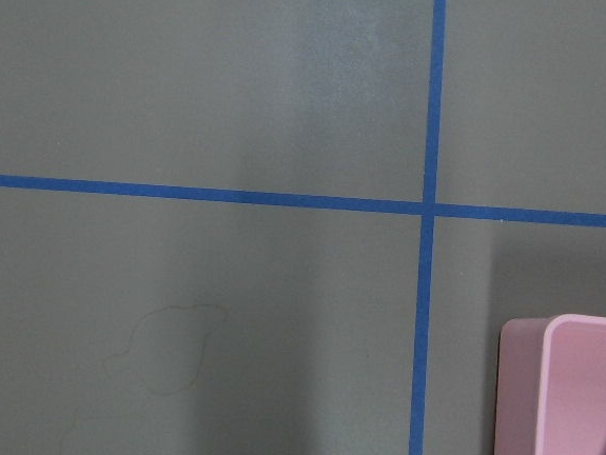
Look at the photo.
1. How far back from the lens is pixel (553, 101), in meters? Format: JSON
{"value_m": 0.393}
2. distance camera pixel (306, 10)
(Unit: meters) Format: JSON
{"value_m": 0.413}
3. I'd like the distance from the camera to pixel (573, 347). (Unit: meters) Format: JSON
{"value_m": 0.370}
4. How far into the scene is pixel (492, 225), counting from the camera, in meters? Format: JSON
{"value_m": 0.384}
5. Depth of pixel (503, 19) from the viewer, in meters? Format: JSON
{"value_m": 0.403}
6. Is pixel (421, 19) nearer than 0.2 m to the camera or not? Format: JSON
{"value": false}
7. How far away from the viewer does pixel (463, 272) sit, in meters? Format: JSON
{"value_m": 0.382}
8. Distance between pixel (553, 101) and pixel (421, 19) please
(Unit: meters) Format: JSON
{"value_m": 0.127}
